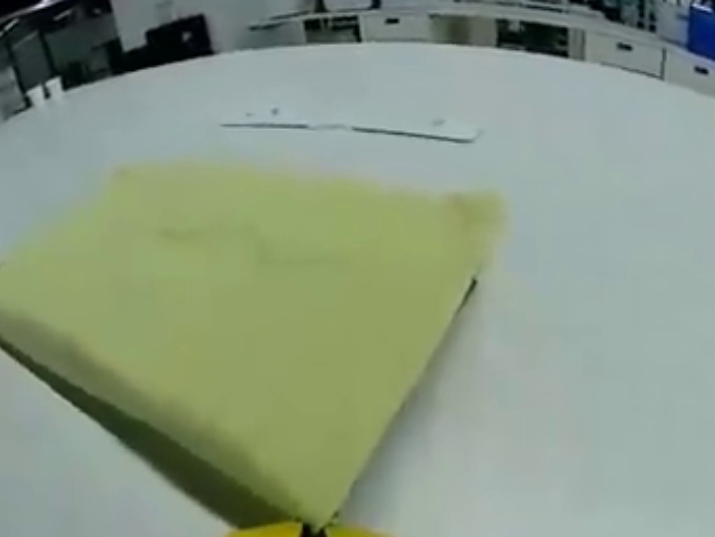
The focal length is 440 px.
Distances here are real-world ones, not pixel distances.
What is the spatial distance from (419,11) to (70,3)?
17.205 feet

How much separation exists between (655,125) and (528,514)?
0.531 m

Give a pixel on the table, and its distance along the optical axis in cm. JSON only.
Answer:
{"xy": [665, 323], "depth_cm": 18.8}

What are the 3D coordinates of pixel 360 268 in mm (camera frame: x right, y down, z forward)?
(2, 0, 220)

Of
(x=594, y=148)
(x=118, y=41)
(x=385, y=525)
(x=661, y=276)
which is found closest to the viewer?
(x=385, y=525)

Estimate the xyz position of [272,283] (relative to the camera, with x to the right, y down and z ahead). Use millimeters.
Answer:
(-42, 7, 215)

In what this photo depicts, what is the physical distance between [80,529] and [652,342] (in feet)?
0.862

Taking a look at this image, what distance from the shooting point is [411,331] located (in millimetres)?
182

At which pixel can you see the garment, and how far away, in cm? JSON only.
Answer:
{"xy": [234, 291], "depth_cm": 21.4}

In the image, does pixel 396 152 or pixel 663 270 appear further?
pixel 396 152

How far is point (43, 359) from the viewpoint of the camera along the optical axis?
0.197m

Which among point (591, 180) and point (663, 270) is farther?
point (591, 180)

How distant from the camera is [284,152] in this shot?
39.8 cm

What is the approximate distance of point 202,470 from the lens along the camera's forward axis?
0.141 m

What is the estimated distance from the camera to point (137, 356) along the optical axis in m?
0.185

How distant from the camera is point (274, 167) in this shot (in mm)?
369

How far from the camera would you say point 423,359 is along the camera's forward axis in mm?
173

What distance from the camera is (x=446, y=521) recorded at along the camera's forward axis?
0.125 metres

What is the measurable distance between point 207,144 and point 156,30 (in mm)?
2499
